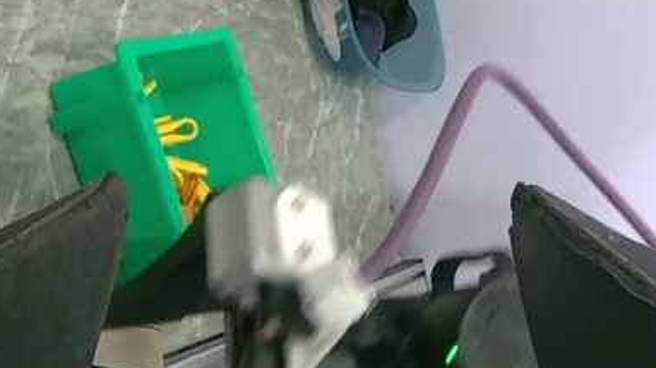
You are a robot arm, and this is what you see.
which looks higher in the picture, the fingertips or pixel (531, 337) the fingertips
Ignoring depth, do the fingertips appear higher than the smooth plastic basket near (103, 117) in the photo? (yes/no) no
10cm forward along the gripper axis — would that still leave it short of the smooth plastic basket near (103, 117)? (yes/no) yes
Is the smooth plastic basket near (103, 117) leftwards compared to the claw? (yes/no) yes
